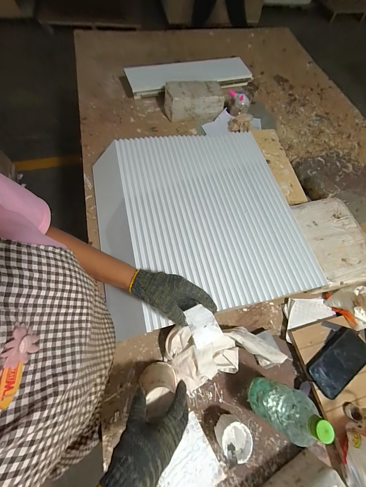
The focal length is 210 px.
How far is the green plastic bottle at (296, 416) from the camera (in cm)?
41.7
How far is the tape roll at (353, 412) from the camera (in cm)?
48.0
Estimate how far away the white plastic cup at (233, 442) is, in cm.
44.3
